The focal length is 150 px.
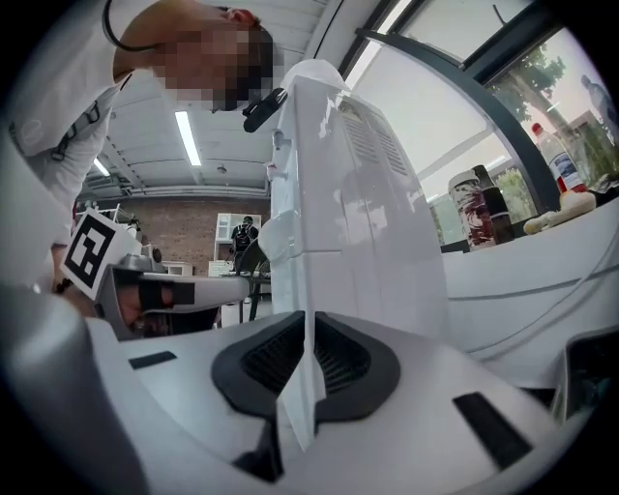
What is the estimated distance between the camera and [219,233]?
276.6 centimetres

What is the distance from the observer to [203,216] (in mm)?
2922

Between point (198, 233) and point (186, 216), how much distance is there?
1.879 feet

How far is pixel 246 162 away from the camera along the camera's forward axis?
2665 millimetres

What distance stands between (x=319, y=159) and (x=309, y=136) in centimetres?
3.8

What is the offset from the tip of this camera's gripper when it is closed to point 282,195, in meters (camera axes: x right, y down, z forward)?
(-0.069, -0.189, 0.293)

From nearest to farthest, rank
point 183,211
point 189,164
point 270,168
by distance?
1. point 270,168
2. point 189,164
3. point 183,211

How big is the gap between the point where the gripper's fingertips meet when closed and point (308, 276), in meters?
0.034

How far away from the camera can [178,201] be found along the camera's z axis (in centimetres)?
275.4

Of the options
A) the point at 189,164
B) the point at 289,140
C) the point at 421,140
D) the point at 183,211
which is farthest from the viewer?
the point at 183,211

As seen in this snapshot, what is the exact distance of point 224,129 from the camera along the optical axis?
1.829m

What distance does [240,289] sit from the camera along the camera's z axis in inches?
5.47

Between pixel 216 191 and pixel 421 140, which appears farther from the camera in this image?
pixel 216 191

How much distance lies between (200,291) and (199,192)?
12.687ft

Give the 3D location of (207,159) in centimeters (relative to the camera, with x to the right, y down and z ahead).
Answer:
(-206.3, -171.0, 234.2)

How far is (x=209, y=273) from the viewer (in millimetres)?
2290

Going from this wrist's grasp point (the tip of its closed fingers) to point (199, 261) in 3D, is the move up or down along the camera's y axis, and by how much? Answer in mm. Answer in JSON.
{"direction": "down", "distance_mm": 338}

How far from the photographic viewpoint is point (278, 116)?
1799 mm

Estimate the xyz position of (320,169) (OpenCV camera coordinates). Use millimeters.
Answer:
(13, -90, 165)

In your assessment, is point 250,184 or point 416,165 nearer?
point 416,165

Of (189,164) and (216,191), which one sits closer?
(189,164)

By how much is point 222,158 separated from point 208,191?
0.918 meters

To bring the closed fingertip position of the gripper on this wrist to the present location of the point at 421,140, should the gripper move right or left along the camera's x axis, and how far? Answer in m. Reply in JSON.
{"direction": "right", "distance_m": 0.571}

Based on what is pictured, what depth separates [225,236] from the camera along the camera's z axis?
279.8cm

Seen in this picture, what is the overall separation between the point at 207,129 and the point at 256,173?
1411mm

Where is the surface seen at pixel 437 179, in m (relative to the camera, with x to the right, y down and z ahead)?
(0.619, -0.311, 0.535)

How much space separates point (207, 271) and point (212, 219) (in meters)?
1.168
